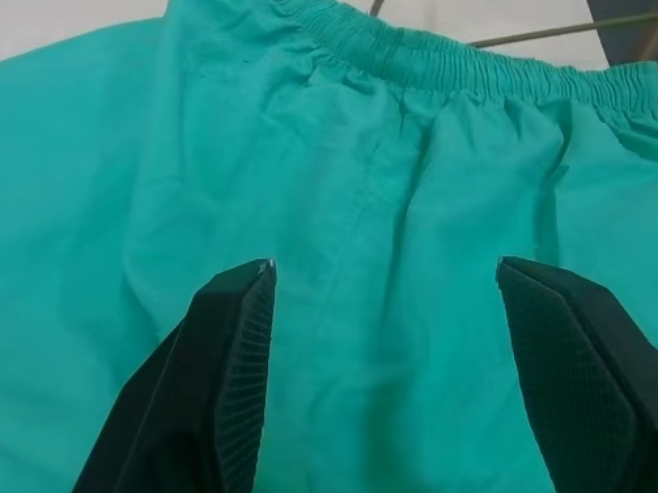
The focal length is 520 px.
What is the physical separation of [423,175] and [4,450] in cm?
15.7

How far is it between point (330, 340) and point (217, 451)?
0.093m

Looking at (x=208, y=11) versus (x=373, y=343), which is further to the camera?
(x=208, y=11)

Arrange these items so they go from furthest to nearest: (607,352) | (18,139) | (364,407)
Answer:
1. (18,139)
2. (364,407)
3. (607,352)

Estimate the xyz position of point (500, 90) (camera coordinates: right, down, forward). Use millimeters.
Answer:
(80, -73, 235)

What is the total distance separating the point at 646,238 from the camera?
19.0 centimetres

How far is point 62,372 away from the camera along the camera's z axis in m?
0.151

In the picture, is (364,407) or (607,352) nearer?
(607,352)

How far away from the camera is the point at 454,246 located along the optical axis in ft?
0.587

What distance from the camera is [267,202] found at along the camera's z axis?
19.1cm

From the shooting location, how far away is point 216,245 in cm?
17.9

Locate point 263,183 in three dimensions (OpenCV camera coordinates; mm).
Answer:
(-25, -24, 196)

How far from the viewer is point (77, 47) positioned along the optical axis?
238 mm

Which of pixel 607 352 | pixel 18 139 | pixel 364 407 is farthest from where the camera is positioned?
pixel 18 139

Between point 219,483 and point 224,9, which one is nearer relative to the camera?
point 219,483

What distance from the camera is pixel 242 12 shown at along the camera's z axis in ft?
0.779

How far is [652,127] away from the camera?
230 mm

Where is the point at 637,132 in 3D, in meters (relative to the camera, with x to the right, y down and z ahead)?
(0.143, -0.053, 0.230)

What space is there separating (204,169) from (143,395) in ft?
0.458

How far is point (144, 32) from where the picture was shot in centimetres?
24.5

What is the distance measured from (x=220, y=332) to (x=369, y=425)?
8.2cm

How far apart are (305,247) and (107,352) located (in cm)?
6.9
